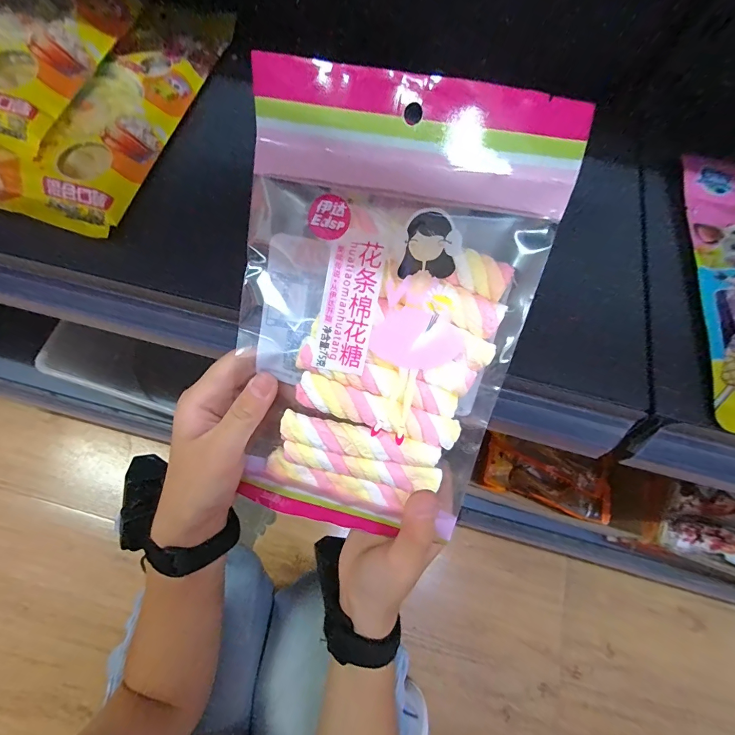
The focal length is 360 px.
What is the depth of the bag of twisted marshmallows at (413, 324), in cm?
18.8
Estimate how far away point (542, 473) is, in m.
0.562
